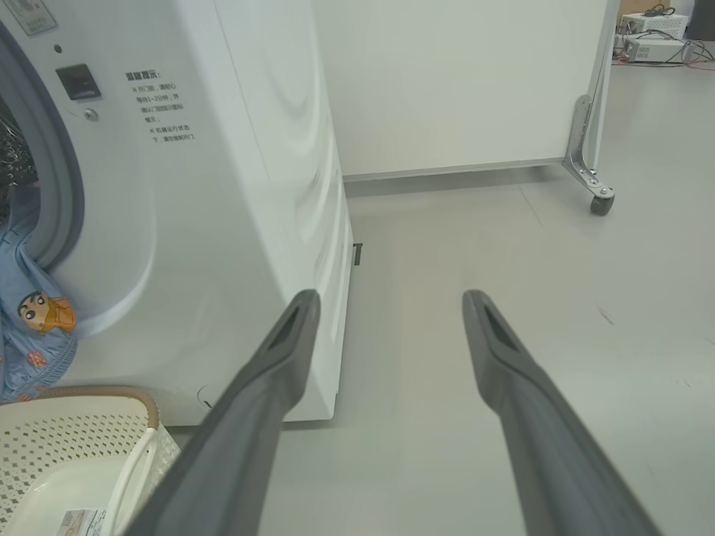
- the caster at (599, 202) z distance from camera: 87 cm.
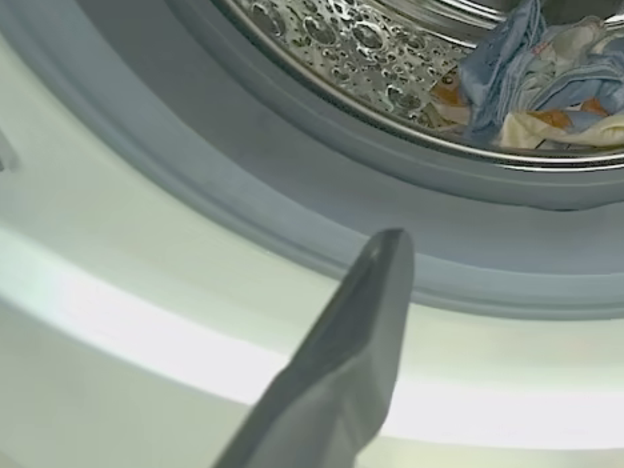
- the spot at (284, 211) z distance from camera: 26 cm.
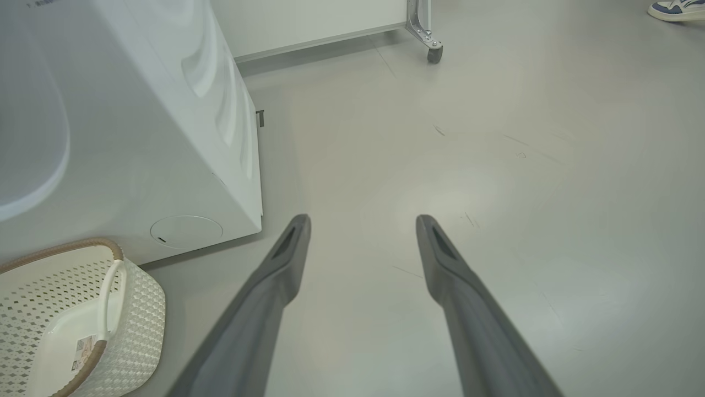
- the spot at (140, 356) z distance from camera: 39 cm.
